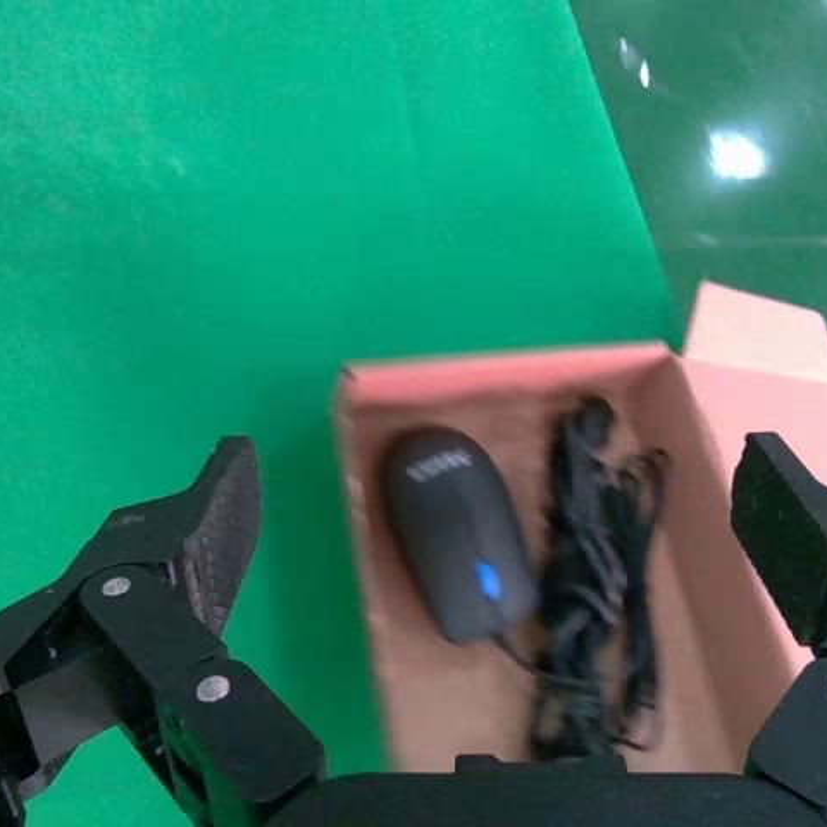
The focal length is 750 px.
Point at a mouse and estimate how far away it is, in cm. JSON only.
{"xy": [459, 536], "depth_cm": 32.0}
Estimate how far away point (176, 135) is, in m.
0.412
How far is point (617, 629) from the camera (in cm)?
34.7
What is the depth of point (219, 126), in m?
0.422
